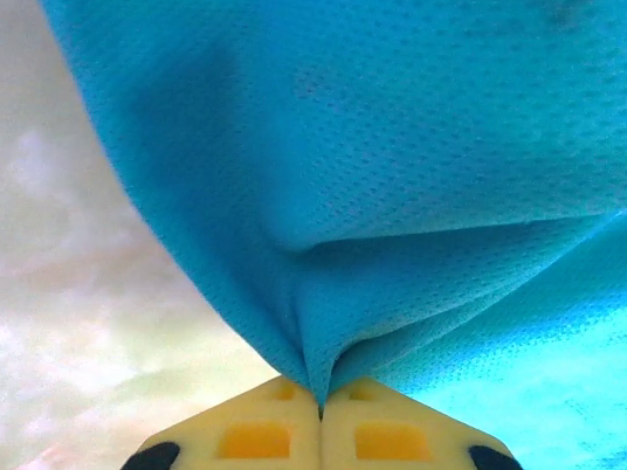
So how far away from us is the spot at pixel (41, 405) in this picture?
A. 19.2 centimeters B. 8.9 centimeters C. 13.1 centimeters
C
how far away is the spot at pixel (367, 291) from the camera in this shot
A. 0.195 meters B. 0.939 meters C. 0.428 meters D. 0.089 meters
D
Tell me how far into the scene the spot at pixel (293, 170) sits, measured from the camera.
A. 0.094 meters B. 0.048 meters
A
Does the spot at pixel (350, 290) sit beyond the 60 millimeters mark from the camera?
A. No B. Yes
B
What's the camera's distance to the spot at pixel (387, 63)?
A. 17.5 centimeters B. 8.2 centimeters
B
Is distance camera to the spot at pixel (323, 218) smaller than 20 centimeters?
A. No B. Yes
B
